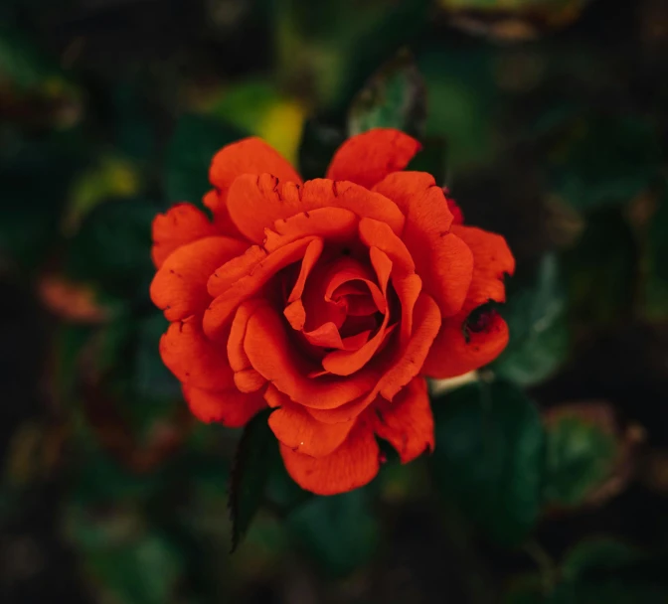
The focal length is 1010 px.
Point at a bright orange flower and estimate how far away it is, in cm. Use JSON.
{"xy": [327, 302], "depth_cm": 21.4}
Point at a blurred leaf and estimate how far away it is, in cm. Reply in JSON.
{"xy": [491, 458], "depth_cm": 28.5}
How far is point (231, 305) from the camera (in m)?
0.207
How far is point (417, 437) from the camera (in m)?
0.218
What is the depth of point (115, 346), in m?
0.369
